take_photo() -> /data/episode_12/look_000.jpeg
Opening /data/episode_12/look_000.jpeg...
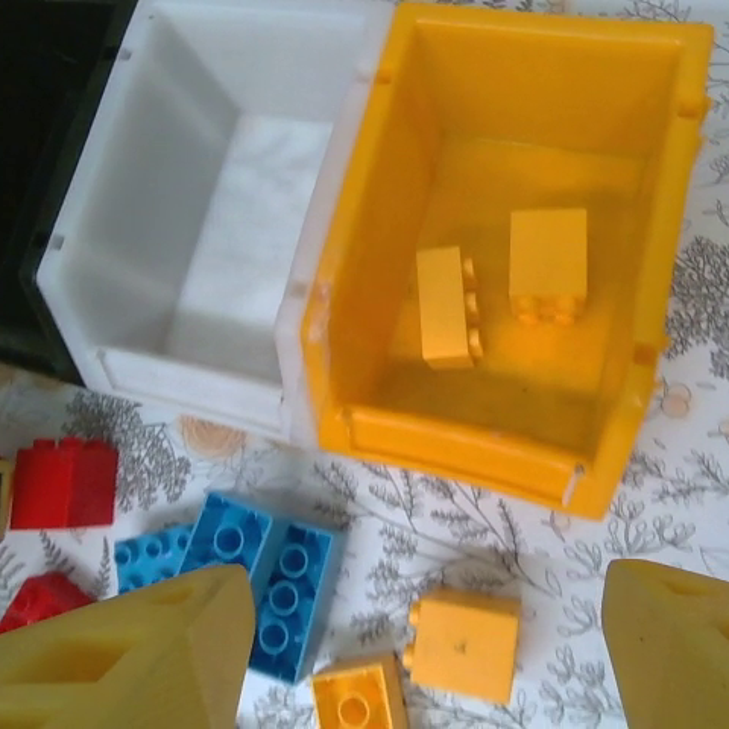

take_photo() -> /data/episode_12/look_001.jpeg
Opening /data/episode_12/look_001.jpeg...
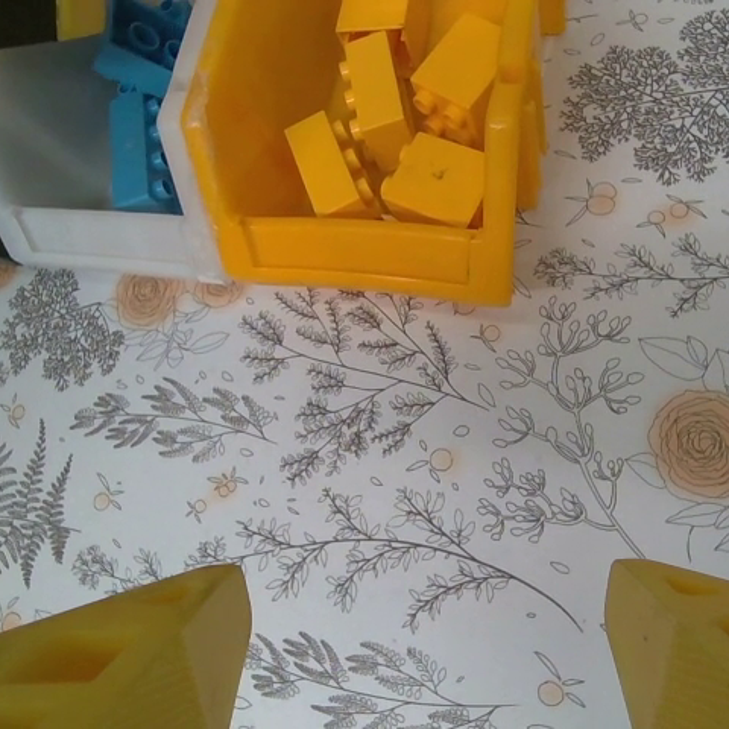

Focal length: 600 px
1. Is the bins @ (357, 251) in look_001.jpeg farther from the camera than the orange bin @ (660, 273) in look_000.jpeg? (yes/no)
yes
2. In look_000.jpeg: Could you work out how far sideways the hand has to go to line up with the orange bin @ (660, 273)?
0.078 meters right
